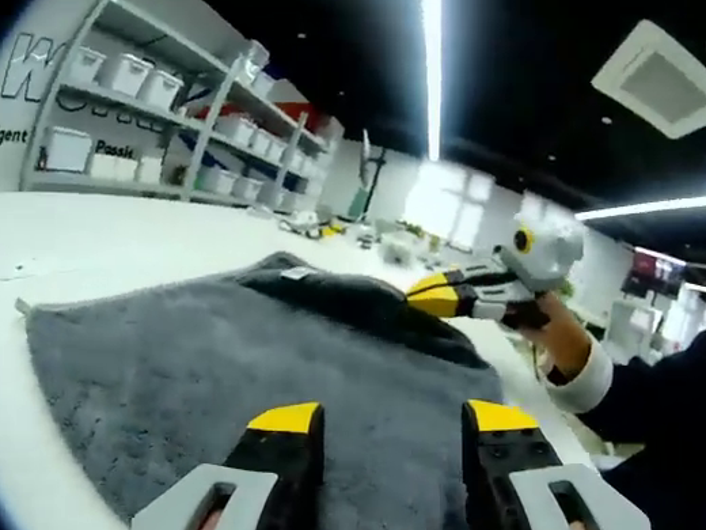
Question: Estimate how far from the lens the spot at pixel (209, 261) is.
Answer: The camera is 16.7 in from the spot at pixel (209, 261).

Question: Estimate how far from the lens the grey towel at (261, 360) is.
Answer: The camera is 8.0 in from the grey towel at (261, 360).

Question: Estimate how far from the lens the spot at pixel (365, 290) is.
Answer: The camera is 11.0 in from the spot at pixel (365, 290).

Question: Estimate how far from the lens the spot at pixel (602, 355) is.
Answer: The camera is 9.9 in from the spot at pixel (602, 355).

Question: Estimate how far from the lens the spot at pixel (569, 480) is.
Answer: The camera is 1.8 in from the spot at pixel (569, 480).

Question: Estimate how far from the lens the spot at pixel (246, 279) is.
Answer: The camera is 12.3 in from the spot at pixel (246, 279).

